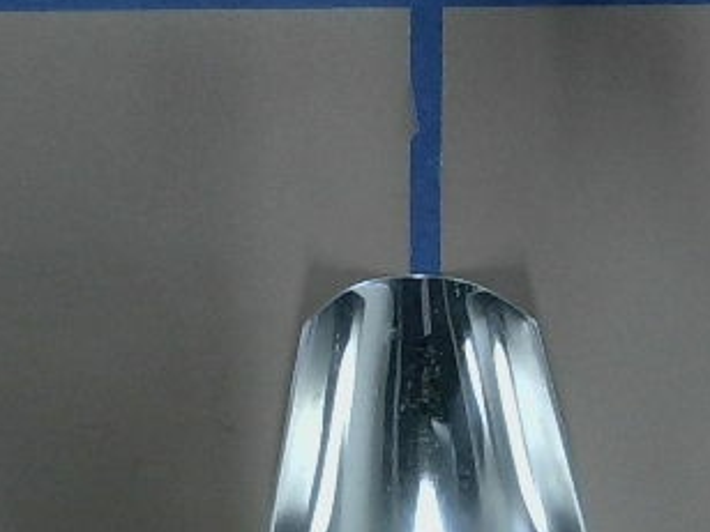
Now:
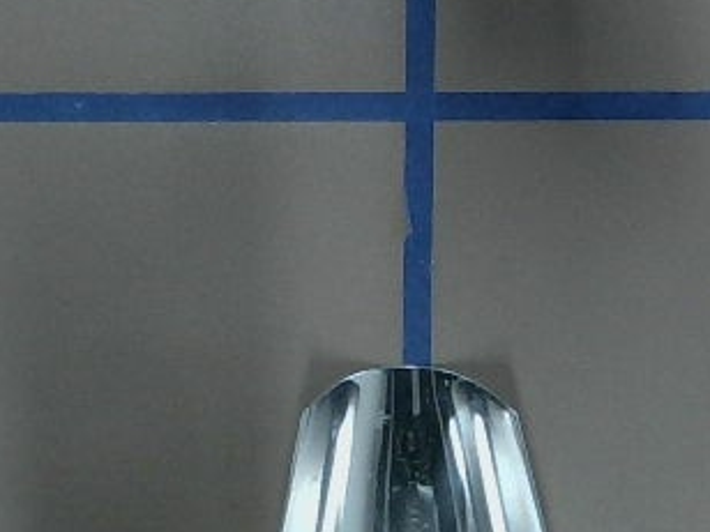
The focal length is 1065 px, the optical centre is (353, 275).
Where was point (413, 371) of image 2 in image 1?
[422, 281]
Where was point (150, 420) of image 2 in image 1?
[137, 337]
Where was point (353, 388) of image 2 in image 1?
[357, 300]
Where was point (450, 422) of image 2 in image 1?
[464, 335]
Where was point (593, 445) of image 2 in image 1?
[615, 358]
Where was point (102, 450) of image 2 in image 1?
[85, 370]
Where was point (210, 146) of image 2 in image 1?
[197, 36]
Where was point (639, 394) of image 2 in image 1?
[665, 303]
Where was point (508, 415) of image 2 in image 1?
[527, 325]
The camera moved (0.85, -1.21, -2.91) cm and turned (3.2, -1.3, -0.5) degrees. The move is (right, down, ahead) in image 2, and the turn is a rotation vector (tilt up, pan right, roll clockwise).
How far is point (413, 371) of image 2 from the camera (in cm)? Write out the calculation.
In image 1: (422, 281)
Lens distortion: small
Without the rotation = (422, 281) rotated by (-3.2, 1.3, 0.5) degrees = (446, 341)
Disparity in x = 446 − 413 = 33 px
Pixels from centre = 446 − 353 = 93 px
Depth = (focal length × move right − pixels from centre × move ahead) ÷ disparity = (1065 × 0.85 − 93 × (-2.91)) ÷ 33 = (905.25 − (-270.63)) ÷ 33 = 1175.88 ÷ 33 = 35.6 cm
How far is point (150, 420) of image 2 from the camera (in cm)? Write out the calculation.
In image 1: (137, 337)
Lens distortion: small
Without the rotation = (137, 337) rotated by (-3.2, 1.3, 0.5) degrees = (160, 395)
Disparity in y = 395 − 420 = -25 px
Pixels from centre = 395 − 275 = 120 px
Depth = (focal length × move down − pixels from centre × move ahead) ÷ disparity = (1065 × (-1.21) − 120 × (-2.91)) ÷ (-25) = (-1288.65 − (-349.2)) ÷ (-25) = -939.45 ÷ (-25) = 37.6 cm
